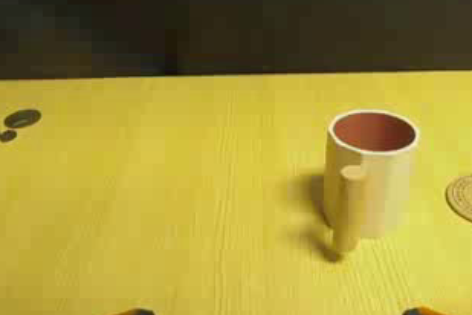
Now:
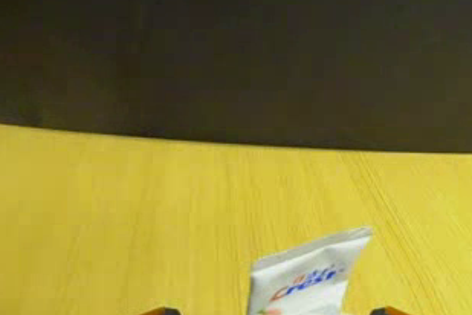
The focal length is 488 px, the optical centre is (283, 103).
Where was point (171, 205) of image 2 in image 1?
[286, 106]
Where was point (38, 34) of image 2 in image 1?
[184, 7]
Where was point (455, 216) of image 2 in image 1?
out of view
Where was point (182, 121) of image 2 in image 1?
[283, 59]
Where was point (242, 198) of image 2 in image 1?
[330, 100]
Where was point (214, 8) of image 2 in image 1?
out of view
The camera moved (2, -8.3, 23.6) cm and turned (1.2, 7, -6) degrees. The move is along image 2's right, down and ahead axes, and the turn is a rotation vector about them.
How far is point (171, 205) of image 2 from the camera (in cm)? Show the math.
In image 1: (286, 106)
Lens distortion: too large to triangulate
Depth by eye ≈ 39.3 cm
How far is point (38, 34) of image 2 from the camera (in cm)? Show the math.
In image 1: (184, 7)
Lens distortion: too large to triangulate
Depth by eye ≈ 38.8 cm
